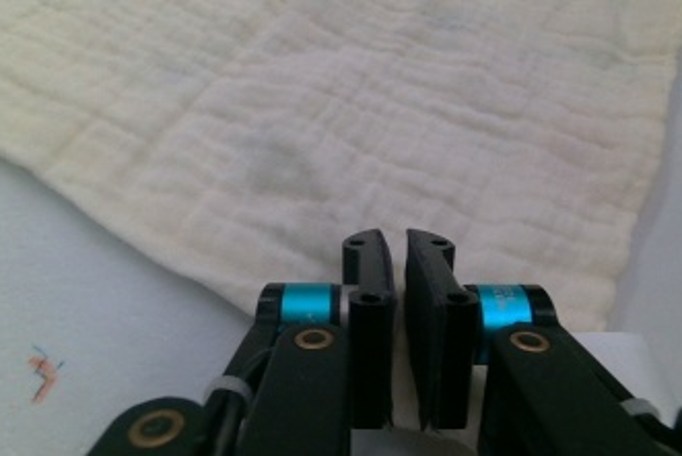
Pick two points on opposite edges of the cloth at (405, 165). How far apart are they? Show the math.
Actual size ≈ 19.4 cm
Opposite edges: (23, 165), (656, 165)
Size in the image = 656 - 23 = 633 px
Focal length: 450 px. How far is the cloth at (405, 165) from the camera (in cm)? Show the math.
Depth = focal length * actual size / size in the image = 450 * 19.4 / 633 = 13.8 cm
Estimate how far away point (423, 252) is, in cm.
8.8
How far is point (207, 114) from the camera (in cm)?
14.4
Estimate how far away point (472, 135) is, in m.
0.142
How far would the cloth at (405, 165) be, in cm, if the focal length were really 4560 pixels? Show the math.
Depth = focal length * actual size / size in the image = 4560 * 19.4 / 633 = 139.8 cm
